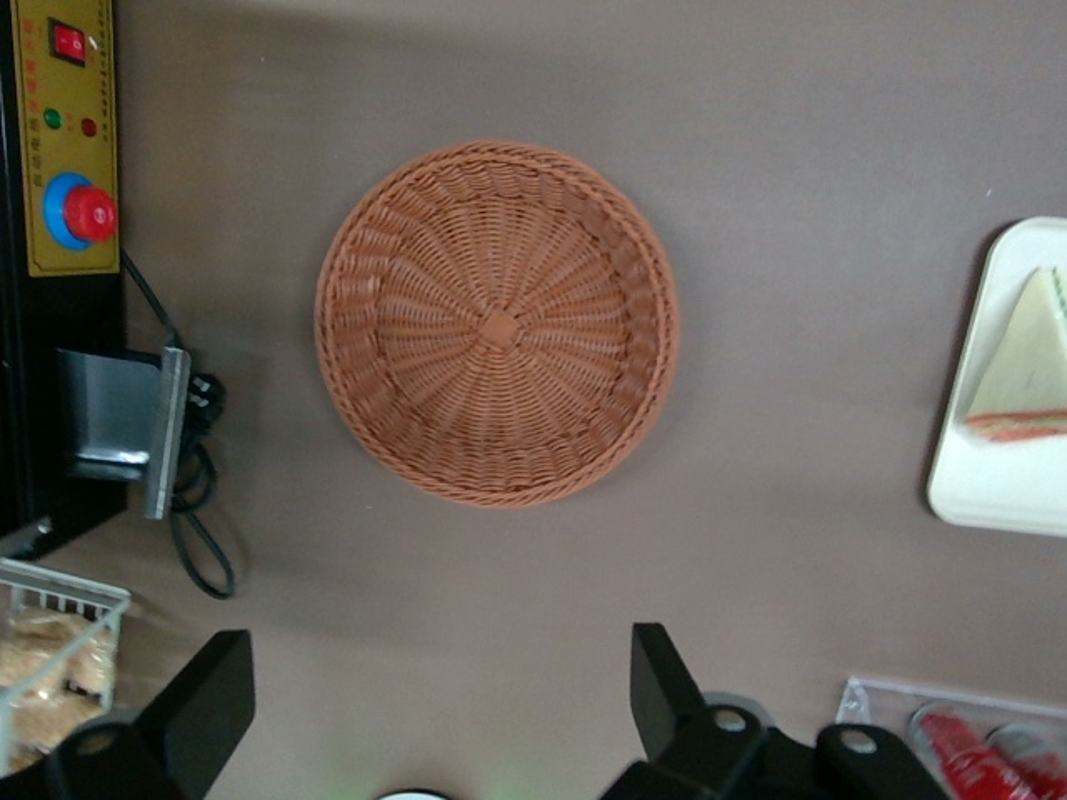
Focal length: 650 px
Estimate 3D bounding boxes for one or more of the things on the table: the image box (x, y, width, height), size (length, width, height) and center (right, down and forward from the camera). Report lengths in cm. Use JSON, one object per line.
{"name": "round wicker basket", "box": [317, 142, 362, 365], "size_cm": [28.5, 28.3, 6.1], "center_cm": [-3.0, -5.8, 54.6]}

